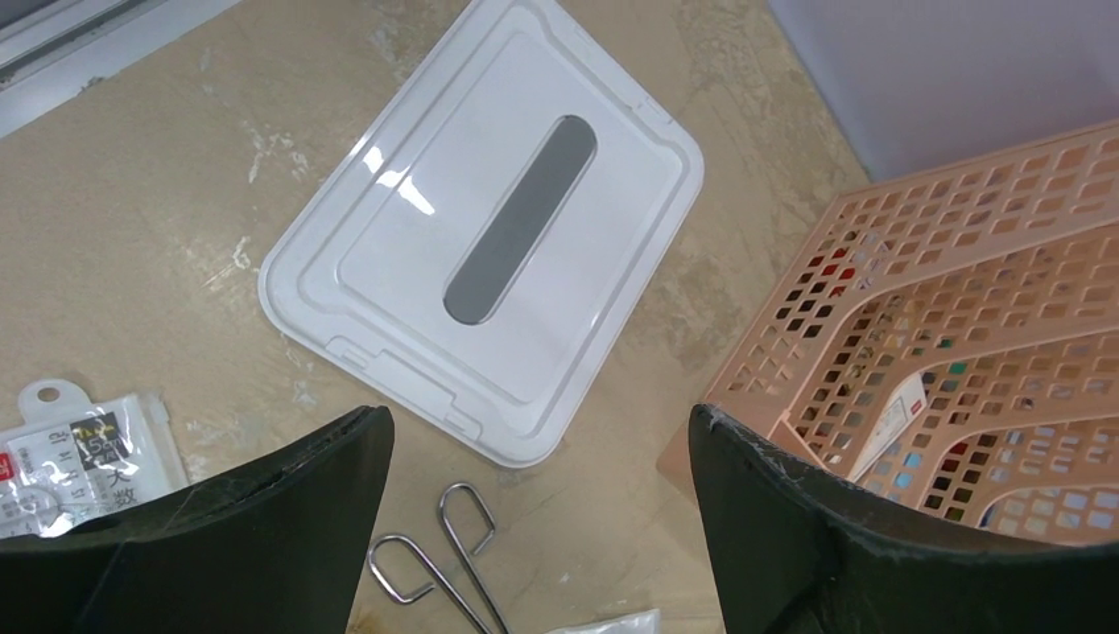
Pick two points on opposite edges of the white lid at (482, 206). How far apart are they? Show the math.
Real span ≈ 21.1 cm
Edge pixels: (366, 135), (635, 300)
Span in the image = √((635 - 366)² + (300 - 135)²) = 316 px
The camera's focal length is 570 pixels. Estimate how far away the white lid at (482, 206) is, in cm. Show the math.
Depth = focal length · real span / span in the image = 570 · 21.1 / 316 = 38.1 cm
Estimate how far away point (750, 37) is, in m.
0.50
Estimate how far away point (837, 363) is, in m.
0.50
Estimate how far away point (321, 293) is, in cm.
32.7
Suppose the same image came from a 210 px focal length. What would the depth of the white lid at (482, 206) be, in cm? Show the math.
Depth = focal length · real span / span in the image = 210 · 21.1 / 316 = 14.0 cm
